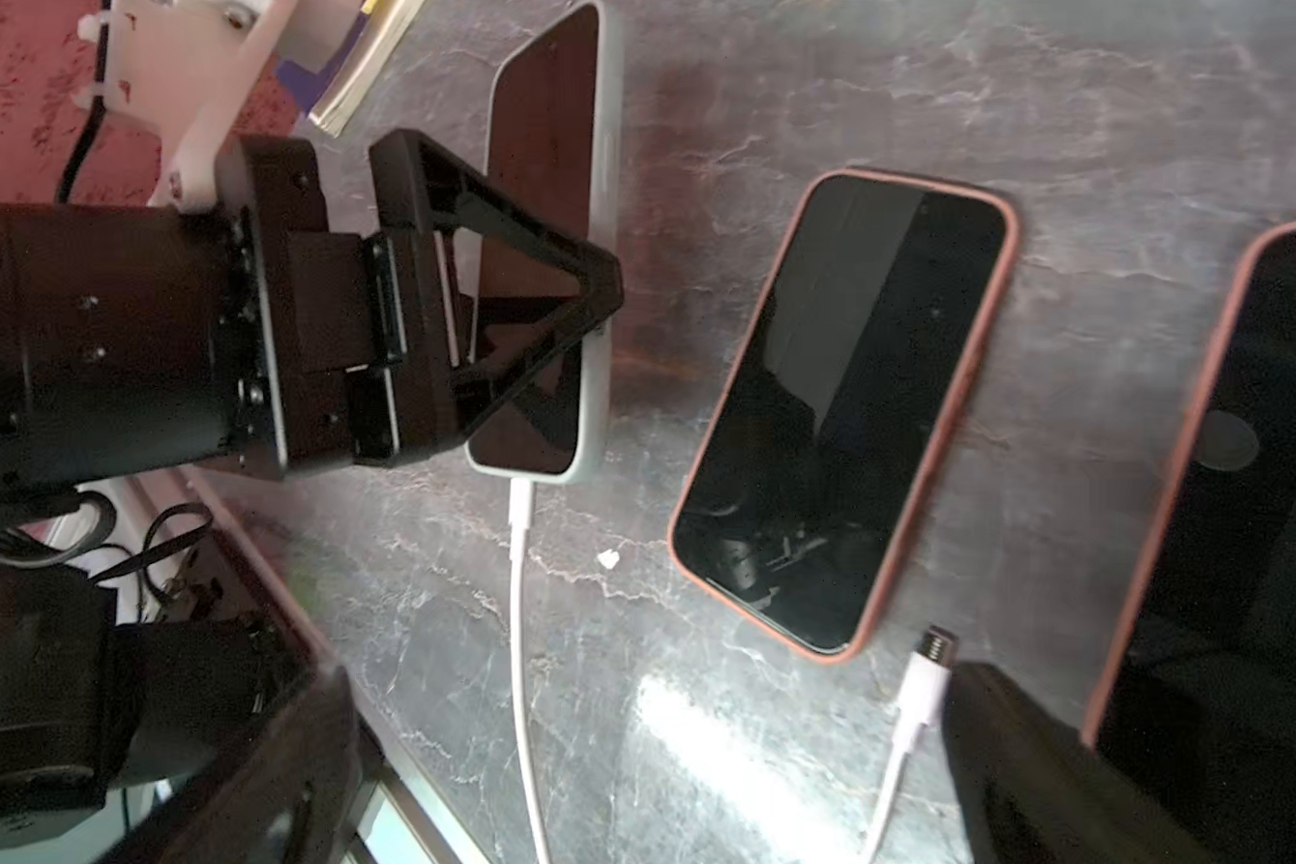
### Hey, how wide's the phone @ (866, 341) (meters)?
0.074

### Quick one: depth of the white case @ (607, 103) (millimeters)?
212

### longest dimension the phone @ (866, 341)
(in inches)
6.0

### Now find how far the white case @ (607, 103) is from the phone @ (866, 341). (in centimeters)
11.4

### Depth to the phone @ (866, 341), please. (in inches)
8.8

